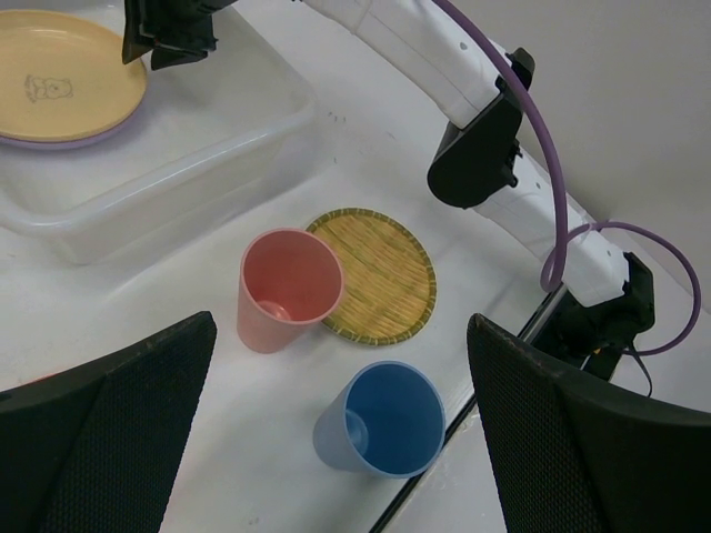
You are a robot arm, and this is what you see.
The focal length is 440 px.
Still short of the pink cup at (292, 272) after the jaws advance 30 cm straight ahead? Write 1 for yes and 0 for no. 0
What side-to-side motion aligns the claw with the blue cup at (383, 428)? Give it in cm. Tell me briefly. For the blue cup at (383, 428): 3.3 cm right.
For alignment with the pink cup at (292, 272), is a rightward move of the end effector required? Write 1 for yes and 0 for no. 0
How far past the fingertips, in the pointing direction, is the blue cup at (383, 428)? Give it in cm. Tell me briefly. Around 6.7 cm forward.
